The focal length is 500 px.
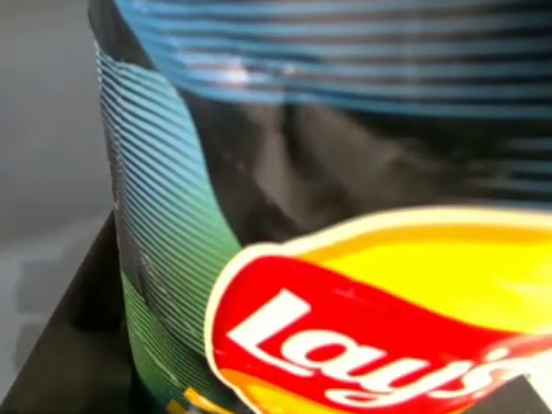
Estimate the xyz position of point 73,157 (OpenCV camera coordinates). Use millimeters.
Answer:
(-107, -26, 249)

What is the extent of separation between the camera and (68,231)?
229mm

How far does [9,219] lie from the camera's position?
0.223 m

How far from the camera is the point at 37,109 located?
0.255m

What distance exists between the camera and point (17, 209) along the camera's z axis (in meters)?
0.227

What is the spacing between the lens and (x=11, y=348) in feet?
0.649

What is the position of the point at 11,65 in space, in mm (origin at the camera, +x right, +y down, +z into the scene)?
(-150, -81, 263)

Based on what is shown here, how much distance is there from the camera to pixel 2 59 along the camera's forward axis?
0.263 metres

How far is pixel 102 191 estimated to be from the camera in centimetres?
24.5

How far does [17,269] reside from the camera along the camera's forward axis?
214 millimetres

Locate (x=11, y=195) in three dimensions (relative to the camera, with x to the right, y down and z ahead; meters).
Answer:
(-0.131, -0.006, 0.229)

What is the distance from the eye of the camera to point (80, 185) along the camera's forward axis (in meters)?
0.243

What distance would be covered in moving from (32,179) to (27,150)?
0.058 feet
